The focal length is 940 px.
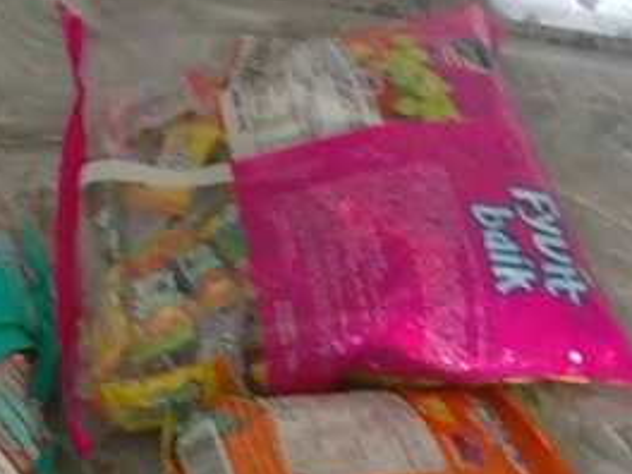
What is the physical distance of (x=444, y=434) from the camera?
1.165 ft

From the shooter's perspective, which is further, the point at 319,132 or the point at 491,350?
the point at 319,132

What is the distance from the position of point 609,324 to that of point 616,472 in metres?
0.059

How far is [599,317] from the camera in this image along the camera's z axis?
38.7 cm

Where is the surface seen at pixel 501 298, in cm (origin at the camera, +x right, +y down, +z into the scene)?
(7.1, 2.4, 37.4)

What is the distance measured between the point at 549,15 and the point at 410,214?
22.4 centimetres

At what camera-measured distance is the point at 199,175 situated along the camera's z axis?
0.401 metres

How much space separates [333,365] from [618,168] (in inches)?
7.98

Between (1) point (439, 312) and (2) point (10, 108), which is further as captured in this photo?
(2) point (10, 108)

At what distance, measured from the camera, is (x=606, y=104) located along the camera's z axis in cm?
50.7

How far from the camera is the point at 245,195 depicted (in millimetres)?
392

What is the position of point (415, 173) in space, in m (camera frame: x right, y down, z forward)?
(0.040, -0.026, 0.393)

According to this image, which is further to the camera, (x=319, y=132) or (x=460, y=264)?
(x=319, y=132)

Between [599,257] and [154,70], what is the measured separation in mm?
227

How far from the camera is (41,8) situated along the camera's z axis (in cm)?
54.3

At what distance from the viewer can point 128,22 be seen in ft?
1.765

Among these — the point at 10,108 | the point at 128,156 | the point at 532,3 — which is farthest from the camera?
the point at 532,3

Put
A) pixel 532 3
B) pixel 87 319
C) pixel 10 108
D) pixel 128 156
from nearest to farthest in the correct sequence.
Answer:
1. pixel 87 319
2. pixel 128 156
3. pixel 10 108
4. pixel 532 3

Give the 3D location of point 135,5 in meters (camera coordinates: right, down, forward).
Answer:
(-0.108, -0.137, 0.547)

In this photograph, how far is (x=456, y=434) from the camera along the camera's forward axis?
357 millimetres

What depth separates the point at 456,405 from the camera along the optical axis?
1.232 feet

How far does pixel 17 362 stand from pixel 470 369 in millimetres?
176

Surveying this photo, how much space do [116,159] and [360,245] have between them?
11.1cm
